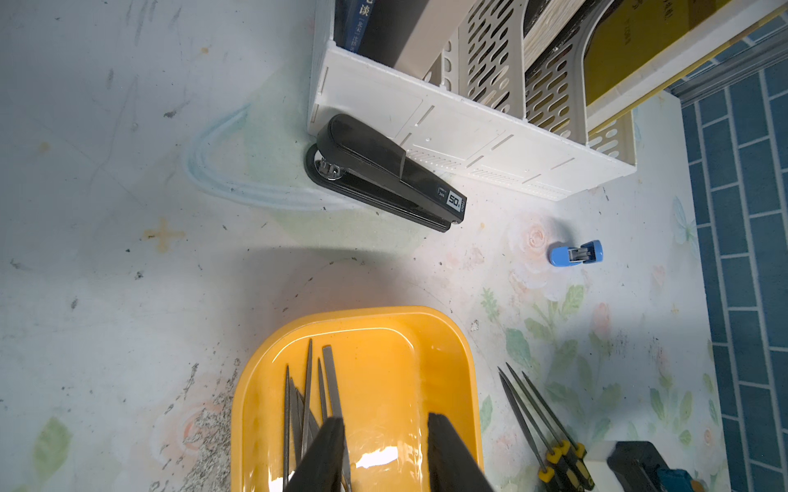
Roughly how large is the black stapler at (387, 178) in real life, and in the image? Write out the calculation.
Physical size ≈ 14.5 cm
Opposite edges: (317, 141), (463, 219)
Size in pixels = √((463 − 317)² + (219 − 141)²) = 166 px
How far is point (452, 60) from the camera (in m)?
0.317
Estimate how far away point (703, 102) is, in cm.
56.1
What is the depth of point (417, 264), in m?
0.277
